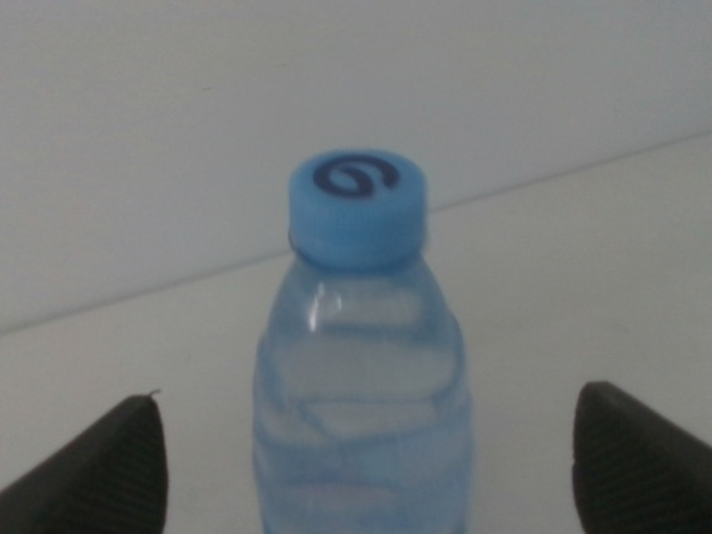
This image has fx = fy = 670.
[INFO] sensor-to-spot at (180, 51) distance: 320 mm.
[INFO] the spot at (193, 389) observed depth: 320 mm.
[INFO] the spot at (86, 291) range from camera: 368 mm.
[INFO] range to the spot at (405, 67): 380 mm.
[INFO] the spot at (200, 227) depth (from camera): 378 mm.
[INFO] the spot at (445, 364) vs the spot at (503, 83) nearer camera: The spot at (445, 364).
